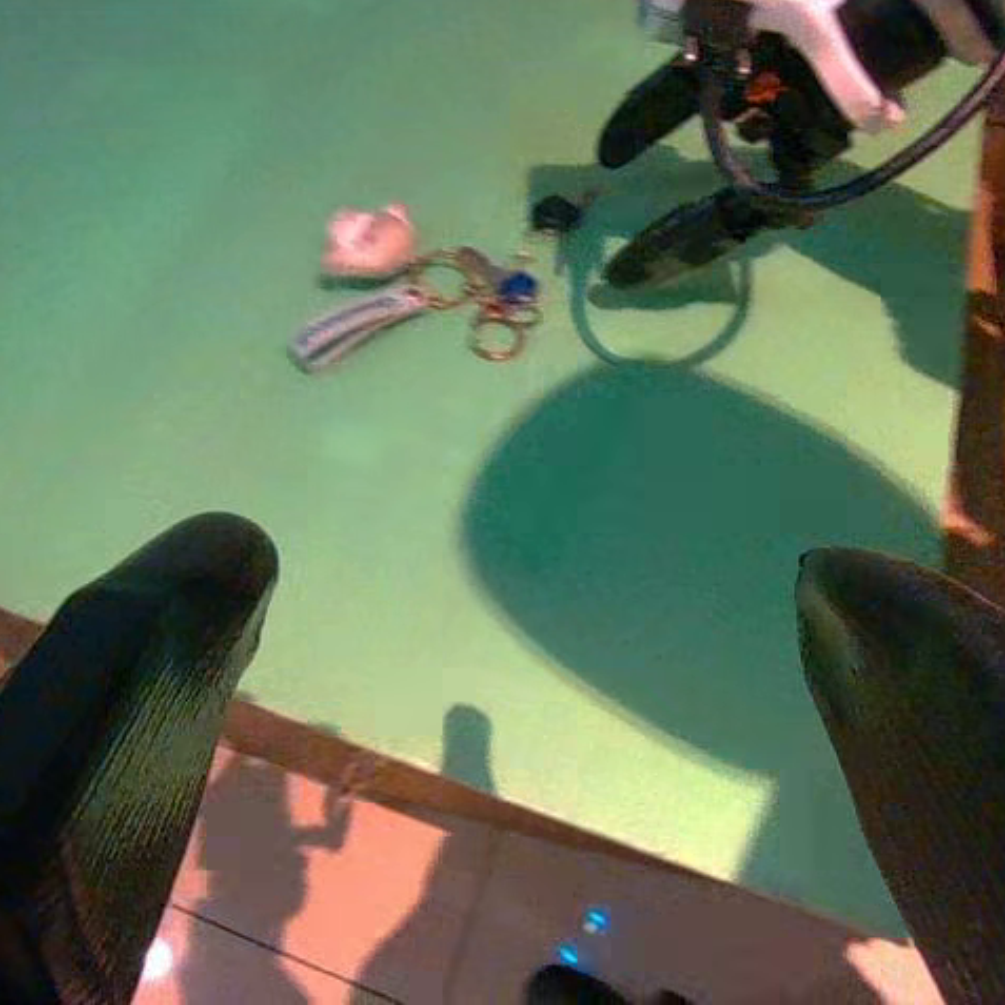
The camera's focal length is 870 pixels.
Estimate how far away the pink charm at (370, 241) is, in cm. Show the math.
Physical span ≈ 3.8 cm
Edge pixels: (327, 241), (414, 241)
Span in the image = 414 − 327 = 87 px
Distance from the camera = focal length × physical span / span in the image = 870 × 3.8 / 87 = 38.0 cm
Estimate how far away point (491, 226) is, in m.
0.404
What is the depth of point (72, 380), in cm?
37.0
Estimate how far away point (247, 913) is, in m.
0.771
